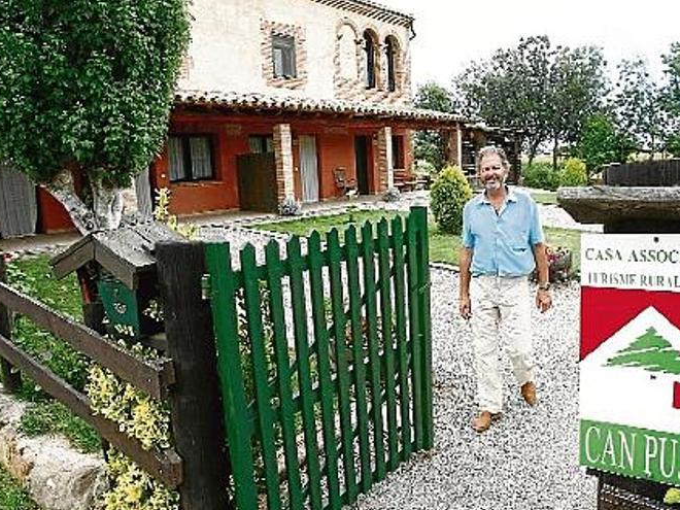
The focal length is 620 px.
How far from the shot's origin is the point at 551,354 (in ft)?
17.3

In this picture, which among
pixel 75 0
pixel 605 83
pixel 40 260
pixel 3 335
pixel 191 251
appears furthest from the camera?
pixel 605 83

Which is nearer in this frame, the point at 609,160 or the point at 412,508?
the point at 412,508

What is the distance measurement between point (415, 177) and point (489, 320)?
2096 cm

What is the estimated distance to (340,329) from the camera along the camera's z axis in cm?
297

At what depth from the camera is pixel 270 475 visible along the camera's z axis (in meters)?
2.67

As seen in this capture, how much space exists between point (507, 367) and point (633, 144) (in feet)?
113

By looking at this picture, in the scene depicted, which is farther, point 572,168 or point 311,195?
point 572,168

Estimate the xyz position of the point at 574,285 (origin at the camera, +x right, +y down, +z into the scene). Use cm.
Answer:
(303, 40, 780)

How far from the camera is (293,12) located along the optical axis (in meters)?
19.2

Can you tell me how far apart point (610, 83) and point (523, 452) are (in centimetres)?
4263

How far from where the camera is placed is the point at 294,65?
19579 mm

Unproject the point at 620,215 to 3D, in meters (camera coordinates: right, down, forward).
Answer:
(0.69, -0.10, 1.47)

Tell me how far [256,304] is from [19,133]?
24.5 feet

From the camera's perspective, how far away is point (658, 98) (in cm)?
4049

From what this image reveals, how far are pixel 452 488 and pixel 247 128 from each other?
605 inches

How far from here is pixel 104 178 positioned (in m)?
9.30

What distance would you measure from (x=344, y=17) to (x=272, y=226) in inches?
401

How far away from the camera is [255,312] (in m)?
2.50

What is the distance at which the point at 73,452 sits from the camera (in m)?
3.38

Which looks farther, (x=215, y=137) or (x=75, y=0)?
(x=215, y=137)

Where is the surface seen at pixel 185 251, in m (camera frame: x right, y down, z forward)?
(-0.56, -0.01, 2.27)

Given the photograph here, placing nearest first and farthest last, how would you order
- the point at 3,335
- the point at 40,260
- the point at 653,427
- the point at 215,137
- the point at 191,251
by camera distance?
the point at 653,427 → the point at 191,251 → the point at 3,335 → the point at 40,260 → the point at 215,137
